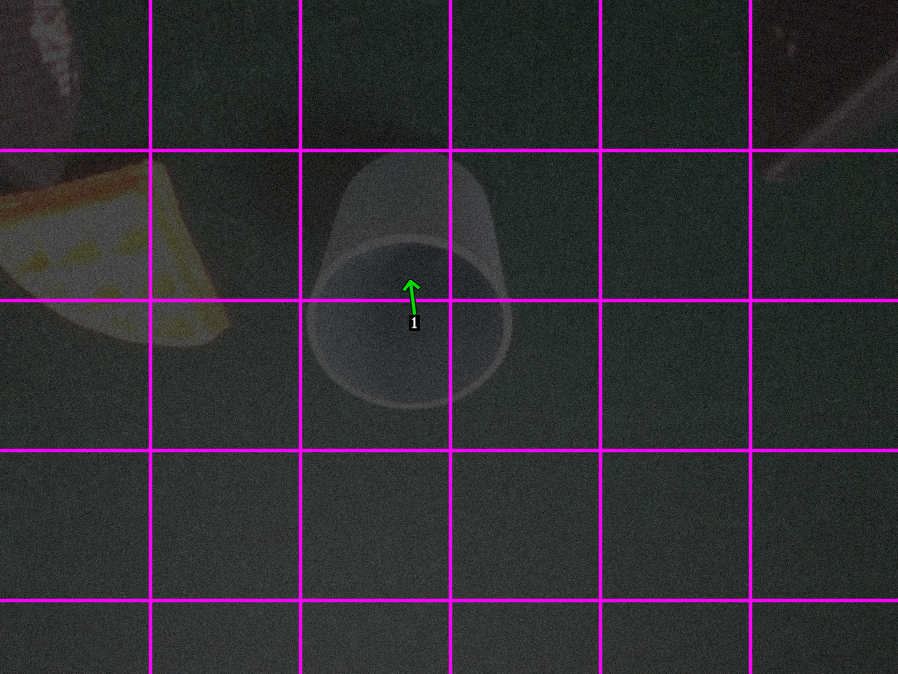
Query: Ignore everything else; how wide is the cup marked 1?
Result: around 2.7 in
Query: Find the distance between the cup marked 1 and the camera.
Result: around 15.0 in
